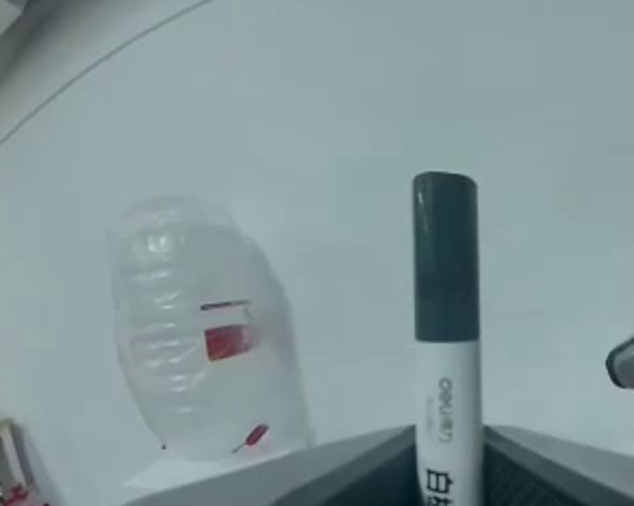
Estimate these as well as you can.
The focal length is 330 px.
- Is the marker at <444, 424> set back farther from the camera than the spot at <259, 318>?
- no
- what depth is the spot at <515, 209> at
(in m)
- Looks like 0.580 m.
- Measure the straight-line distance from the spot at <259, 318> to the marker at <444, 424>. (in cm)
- Somewhere around 68.8 cm.
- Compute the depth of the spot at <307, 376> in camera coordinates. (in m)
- 0.745 m or so.
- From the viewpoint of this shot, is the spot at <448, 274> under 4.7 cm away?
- no
